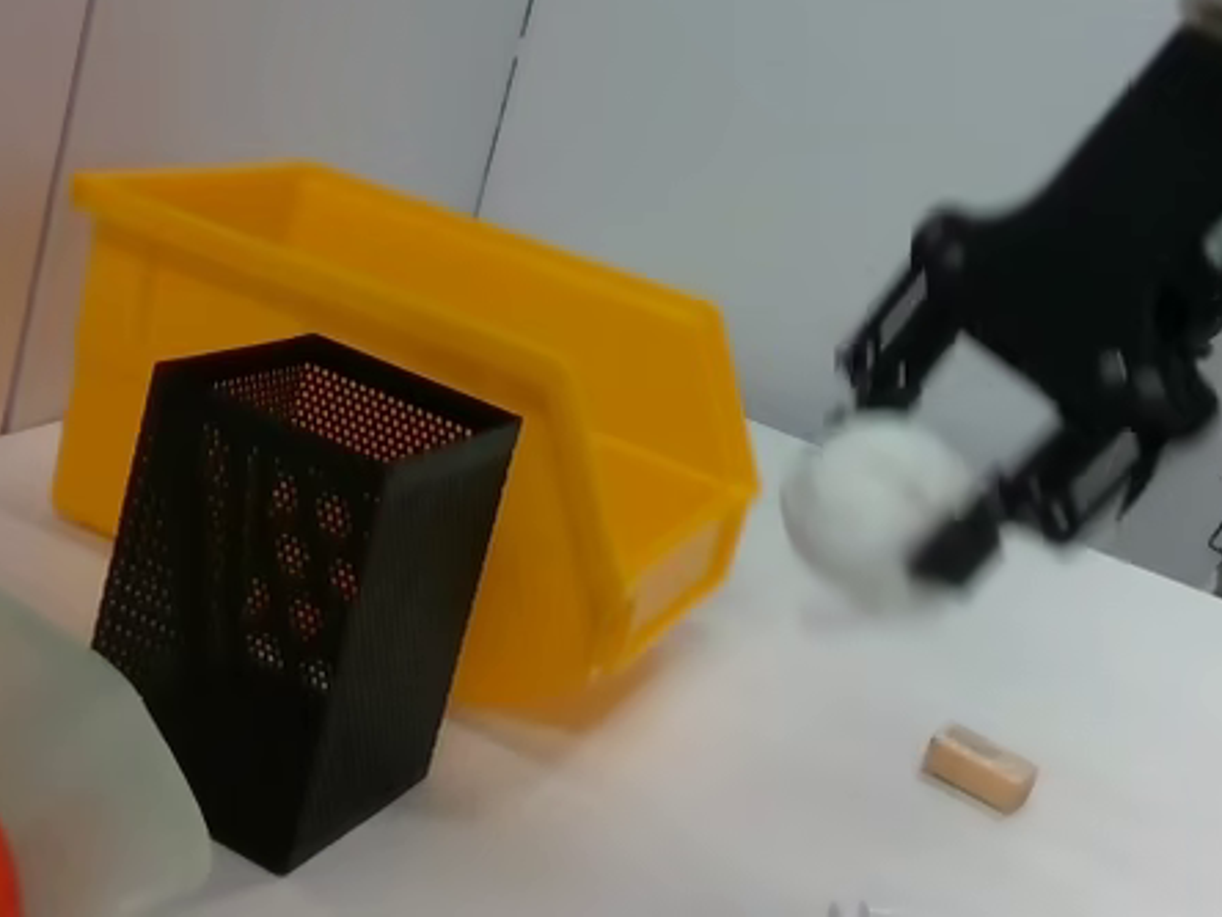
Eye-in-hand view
(1) Would you be wrong to say the pen holder located at (312, 497) is in neither the centre nor the right of the picture?
Solution: No
(2) To move the pen holder located at (312, 497) away from the middle of the image, do I slide it left or right?
Solution: Left
(3) Suppose a sheet of paper hides the photo's left half. Would most of the tan eraser be hidden?
Solution: No
(4) Where would the tan eraser land, top or bottom, once the image is given a quarter-turn counterclockwise?
Solution: Top
